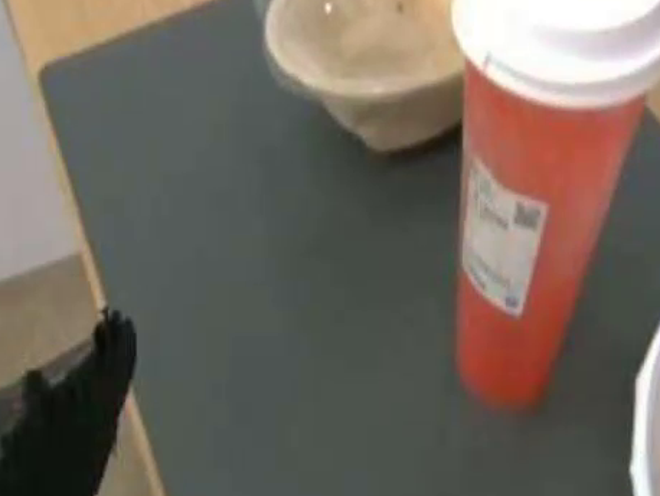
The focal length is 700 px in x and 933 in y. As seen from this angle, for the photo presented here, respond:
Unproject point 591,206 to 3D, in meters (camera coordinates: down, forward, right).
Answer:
(-0.013, 0.299, 0.113)

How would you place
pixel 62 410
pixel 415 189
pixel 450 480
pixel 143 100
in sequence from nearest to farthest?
pixel 62 410, pixel 450 480, pixel 415 189, pixel 143 100

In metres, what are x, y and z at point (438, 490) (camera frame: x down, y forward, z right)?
(0.099, 0.369, 0.059)

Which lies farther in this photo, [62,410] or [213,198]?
[213,198]

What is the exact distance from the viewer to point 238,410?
40.1cm

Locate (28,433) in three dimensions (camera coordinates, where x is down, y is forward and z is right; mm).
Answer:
(18, 89, -38)

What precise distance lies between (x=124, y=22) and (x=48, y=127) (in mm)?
105

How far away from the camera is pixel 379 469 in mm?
378

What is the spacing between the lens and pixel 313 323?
1.417ft

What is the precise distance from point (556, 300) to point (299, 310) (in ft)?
0.540

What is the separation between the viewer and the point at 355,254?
1.511 feet

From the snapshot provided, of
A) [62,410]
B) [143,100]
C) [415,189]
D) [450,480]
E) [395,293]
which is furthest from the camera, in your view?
[143,100]

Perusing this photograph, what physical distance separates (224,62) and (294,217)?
0.142 m

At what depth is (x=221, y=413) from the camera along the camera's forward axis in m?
0.402

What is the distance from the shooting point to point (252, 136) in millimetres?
525

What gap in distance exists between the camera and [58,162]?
1.729 feet

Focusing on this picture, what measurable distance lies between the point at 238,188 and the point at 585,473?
0.885ft

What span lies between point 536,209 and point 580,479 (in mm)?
137

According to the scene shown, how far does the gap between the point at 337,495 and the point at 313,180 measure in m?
0.186

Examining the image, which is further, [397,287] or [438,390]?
[397,287]

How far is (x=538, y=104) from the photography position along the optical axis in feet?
0.872

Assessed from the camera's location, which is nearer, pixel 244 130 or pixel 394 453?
pixel 394 453

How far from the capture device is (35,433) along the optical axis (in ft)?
0.298
